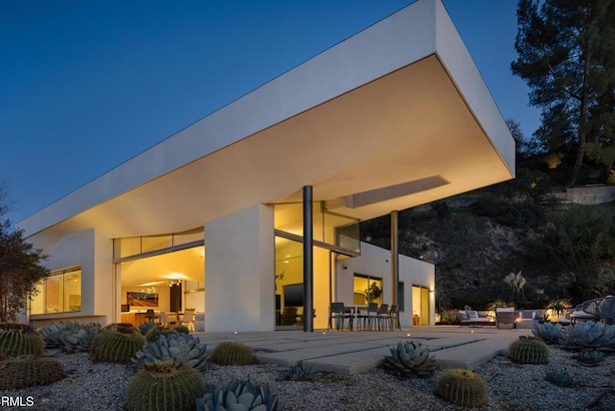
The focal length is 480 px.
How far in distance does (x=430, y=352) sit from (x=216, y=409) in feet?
11.6

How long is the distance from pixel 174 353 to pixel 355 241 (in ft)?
39.8

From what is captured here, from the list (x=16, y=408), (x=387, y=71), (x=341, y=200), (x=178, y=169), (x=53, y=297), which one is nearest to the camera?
(x=16, y=408)

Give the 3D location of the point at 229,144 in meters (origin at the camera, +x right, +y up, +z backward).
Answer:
(-1.75, 1.37, -10.76)

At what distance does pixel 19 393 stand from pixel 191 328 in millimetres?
15362

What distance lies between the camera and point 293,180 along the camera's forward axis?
11.4 meters

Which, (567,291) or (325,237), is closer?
(325,237)

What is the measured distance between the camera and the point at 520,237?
31.4 m

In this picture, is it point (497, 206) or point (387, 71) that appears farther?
point (497, 206)

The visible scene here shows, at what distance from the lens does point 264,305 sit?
11767mm

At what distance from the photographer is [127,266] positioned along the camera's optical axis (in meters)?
17.8

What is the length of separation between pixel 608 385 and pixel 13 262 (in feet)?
45.0

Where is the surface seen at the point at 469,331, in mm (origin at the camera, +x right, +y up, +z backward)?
(4313, -3352, -12657)

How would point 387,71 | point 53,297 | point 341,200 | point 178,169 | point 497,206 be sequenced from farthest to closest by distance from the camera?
point 497,206 → point 53,297 → point 341,200 → point 178,169 → point 387,71

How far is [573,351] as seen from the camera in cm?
631

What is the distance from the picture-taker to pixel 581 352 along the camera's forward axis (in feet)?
19.7

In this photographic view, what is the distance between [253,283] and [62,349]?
6.42 metres

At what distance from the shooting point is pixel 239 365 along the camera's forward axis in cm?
472

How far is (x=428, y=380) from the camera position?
424cm

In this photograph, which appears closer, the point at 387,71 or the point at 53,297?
the point at 387,71

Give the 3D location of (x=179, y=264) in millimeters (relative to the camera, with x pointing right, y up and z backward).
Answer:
(-4621, -2119, -17267)

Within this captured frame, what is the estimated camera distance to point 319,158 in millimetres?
10611

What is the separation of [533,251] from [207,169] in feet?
80.8
